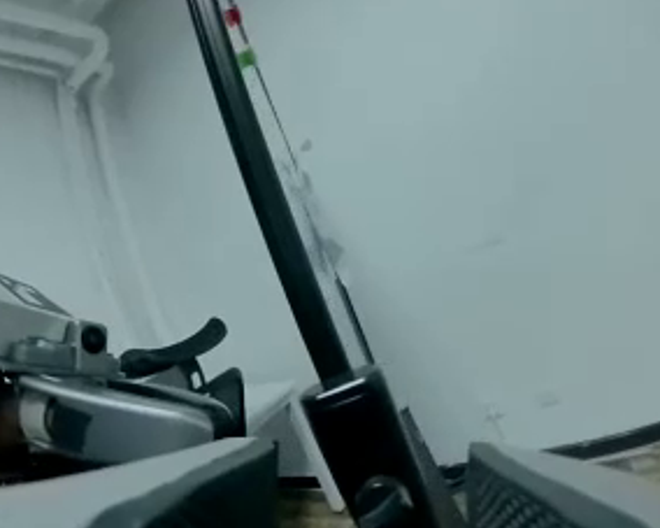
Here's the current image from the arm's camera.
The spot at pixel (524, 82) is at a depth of 1.07 metres.
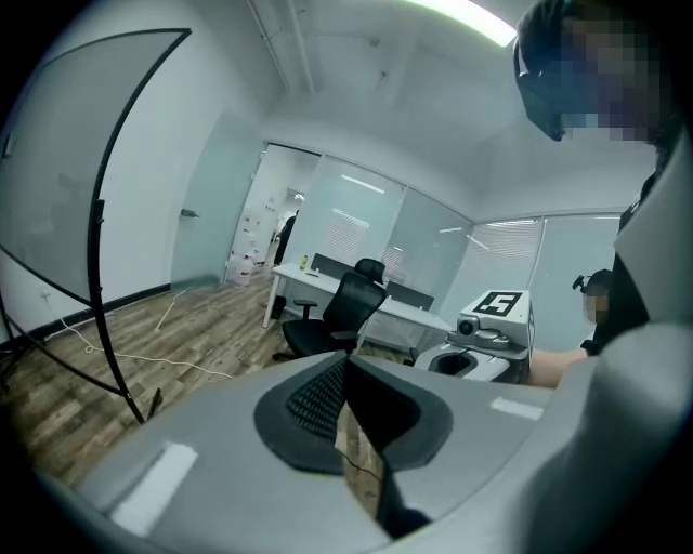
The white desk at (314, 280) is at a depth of 1.92 metres.
